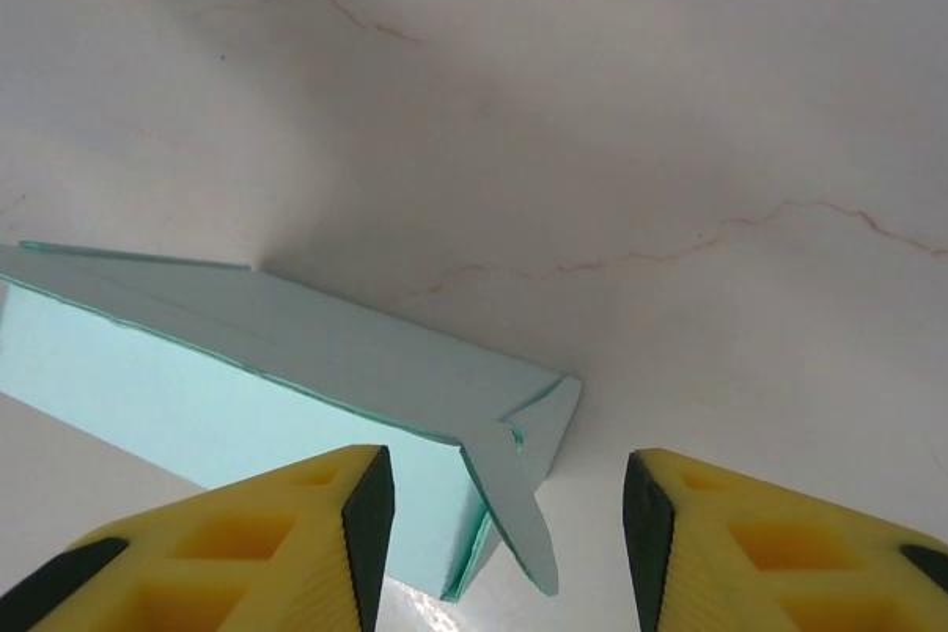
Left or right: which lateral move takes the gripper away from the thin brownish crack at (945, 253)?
left
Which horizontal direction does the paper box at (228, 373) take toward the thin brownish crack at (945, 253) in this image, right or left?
right
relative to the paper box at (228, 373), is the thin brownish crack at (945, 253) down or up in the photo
up
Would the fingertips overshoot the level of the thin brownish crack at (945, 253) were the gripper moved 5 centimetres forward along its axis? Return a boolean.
False
